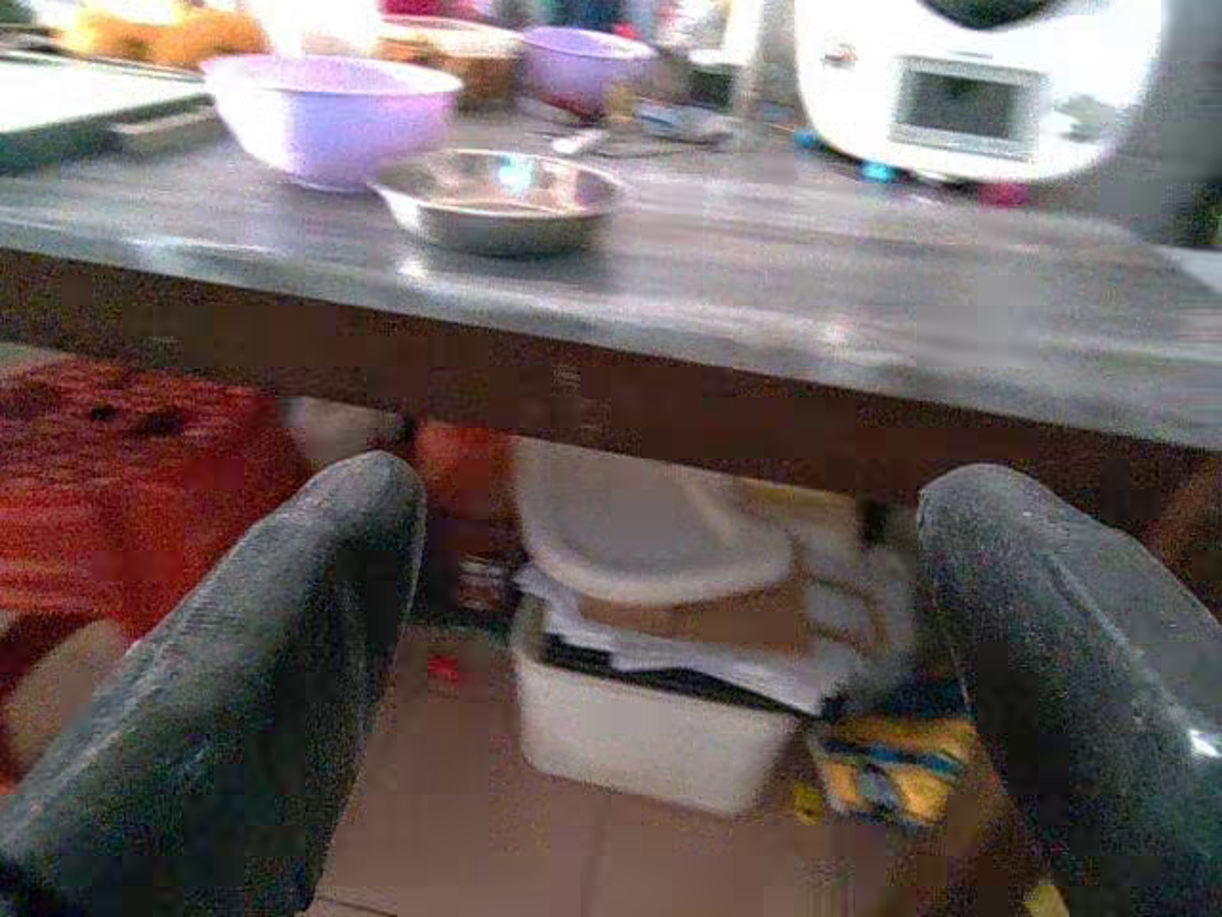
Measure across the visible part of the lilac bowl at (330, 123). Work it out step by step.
Real size: about 12.7 cm
Edges: (228, 123), (447, 123)
Size in the image = 447 - 228 = 219 px
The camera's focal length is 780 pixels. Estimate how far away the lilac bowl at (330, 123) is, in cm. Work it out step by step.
Distance from the camera = focal length * real size / size in the image = 780 * 12.7 / 219 = 45.2 cm
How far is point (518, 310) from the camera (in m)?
0.37
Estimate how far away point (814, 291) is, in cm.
42.2
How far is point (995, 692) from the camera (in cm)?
8.1
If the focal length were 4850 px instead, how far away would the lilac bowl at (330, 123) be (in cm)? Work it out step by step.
Distance from the camera = focal length * real size / size in the image = 4850 * 12.7 / 219 = 281.3 cm
